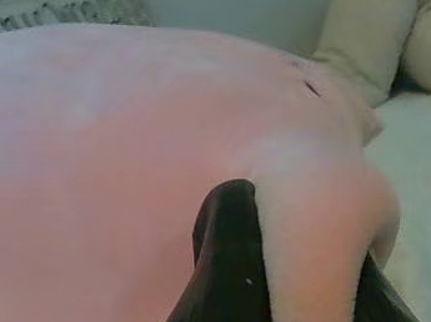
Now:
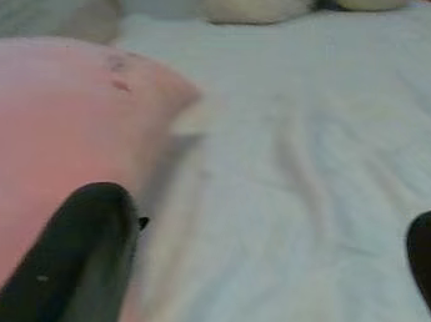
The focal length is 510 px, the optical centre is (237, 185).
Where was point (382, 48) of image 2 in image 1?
out of view
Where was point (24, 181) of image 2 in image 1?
out of view
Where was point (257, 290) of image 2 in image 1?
out of view
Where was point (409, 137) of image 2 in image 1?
out of view
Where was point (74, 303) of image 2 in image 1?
on the gripper
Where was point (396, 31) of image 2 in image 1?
out of view
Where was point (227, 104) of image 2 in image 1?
hidden
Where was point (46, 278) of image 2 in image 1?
on the gripper
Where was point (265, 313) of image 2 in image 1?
out of view
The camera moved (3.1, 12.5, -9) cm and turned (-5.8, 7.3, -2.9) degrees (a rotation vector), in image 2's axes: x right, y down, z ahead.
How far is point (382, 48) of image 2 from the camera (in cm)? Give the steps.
In image 1: out of view, so can't triangulate
Depth ~ 87.8 cm
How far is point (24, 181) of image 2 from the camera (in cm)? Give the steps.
In image 1: out of view, so can't triangulate
Depth ~ 26.3 cm
